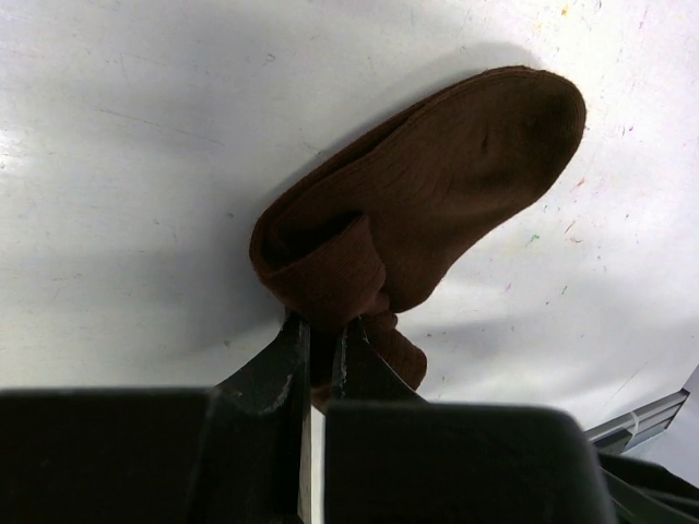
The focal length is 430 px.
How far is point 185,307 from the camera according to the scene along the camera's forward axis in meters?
0.145

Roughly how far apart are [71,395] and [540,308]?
0.923ft

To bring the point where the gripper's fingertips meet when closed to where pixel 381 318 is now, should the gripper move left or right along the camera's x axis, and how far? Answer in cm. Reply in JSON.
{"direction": "right", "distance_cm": 1.9}

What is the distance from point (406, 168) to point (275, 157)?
44 mm

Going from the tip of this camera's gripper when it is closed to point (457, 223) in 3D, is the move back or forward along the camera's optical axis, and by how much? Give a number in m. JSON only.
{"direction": "forward", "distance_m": 0.024}

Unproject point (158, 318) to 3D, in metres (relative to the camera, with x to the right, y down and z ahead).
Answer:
(-0.063, 0.018, 0.142)

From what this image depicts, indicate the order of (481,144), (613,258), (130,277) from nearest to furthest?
(130,277) < (481,144) < (613,258)

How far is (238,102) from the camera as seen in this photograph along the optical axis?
123 mm

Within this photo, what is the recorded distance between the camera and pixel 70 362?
0.437 feet

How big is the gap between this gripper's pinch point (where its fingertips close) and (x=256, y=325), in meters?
0.033

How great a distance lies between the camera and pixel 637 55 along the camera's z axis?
0.206 meters

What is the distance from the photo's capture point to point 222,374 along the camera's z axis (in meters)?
0.167

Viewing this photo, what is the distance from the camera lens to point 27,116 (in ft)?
0.329

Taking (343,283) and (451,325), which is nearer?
(343,283)

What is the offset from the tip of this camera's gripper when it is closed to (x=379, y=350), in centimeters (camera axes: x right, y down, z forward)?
(1.7, 1.4, 0.7)

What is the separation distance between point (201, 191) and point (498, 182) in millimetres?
116

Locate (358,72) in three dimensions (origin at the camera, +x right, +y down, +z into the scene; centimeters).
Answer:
(0.4, -6.2, 13.7)

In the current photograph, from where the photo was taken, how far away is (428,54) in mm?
147

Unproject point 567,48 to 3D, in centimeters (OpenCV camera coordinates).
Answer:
(9.3, -9.2, 18.0)

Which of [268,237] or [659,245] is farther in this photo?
[659,245]

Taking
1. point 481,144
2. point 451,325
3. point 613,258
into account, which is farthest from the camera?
point 613,258

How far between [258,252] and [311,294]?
0.025m

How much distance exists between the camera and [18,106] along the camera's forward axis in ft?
0.323

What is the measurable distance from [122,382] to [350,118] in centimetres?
11.9

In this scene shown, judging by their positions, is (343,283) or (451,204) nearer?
(343,283)

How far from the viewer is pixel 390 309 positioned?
0.174 meters

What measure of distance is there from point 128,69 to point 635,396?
588 millimetres
